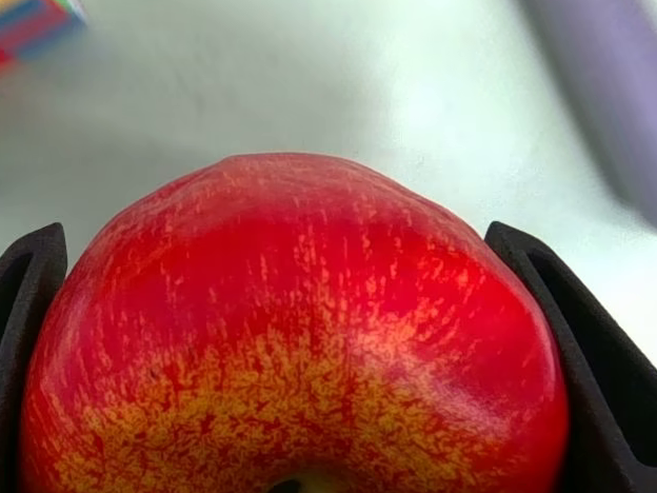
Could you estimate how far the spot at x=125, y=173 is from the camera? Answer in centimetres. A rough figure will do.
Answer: 17 centimetres
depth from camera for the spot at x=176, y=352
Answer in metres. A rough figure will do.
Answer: 0.07 metres
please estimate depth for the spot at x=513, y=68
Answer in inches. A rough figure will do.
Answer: 7 inches
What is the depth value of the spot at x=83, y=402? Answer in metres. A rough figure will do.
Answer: 0.07 metres
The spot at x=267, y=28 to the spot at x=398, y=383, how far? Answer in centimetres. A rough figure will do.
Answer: 12 centimetres
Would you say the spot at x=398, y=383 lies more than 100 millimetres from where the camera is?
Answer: no
